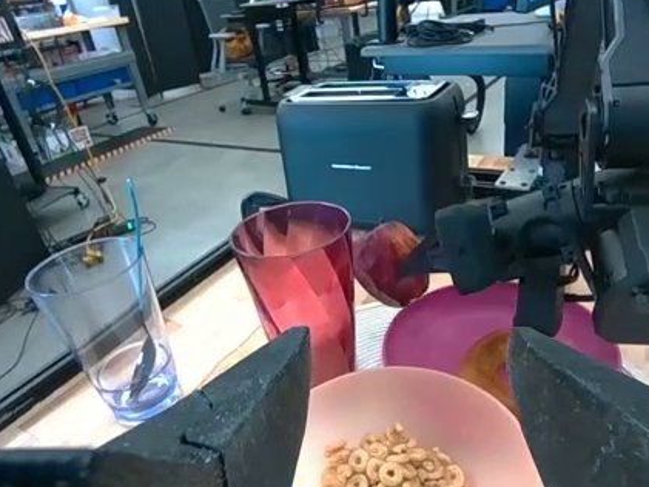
Prompt: Seen from the camera, which is farther off, the point at <598, 447> or the point at <366, 356>?
A: the point at <366, 356>
B: the point at <598, 447>
Response: A

Prompt: Which of these two is further from the camera: the point at <148, 93>, the point at <648, 222>?
A: the point at <148, 93>
B: the point at <648, 222>
Response: A

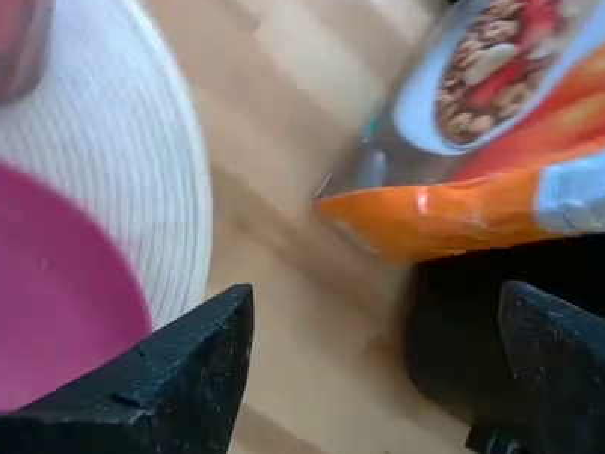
Prompt: Seen from the camera, which is farther off, the point at <575, 450> or the point at <2, 183>?
A: the point at <575, 450>
B: the point at <2, 183>
Response: B

Prompt: Which of these two is further from the camera: the point at <116, 385>, the point at <239, 353>?
A: the point at <239, 353>
B: the point at <116, 385>
Response: A

